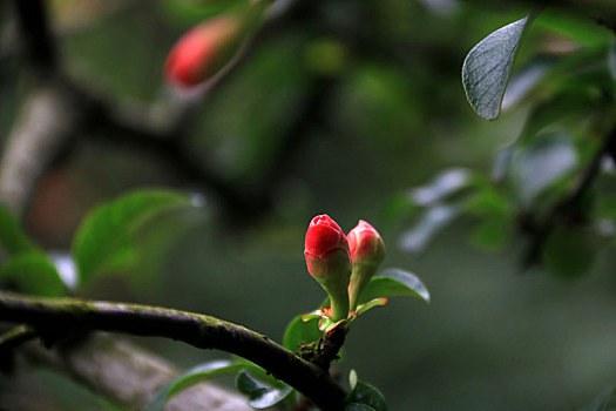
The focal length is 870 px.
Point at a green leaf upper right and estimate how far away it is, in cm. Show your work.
Position in the image: (492, 68)
Edge pixels: (475, 110), (514, 21)
Size in the image = √((514 − 475)² + (110 − 21)²) = 97 px
Actual size ≈ 2.5 cm
Distance from the camera = focal length × actual size ÷ size in the image = 870 × 2.5 ÷ 97 = 22.4 cm
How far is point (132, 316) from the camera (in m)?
0.196
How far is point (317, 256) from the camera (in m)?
0.231
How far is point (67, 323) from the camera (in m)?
0.187
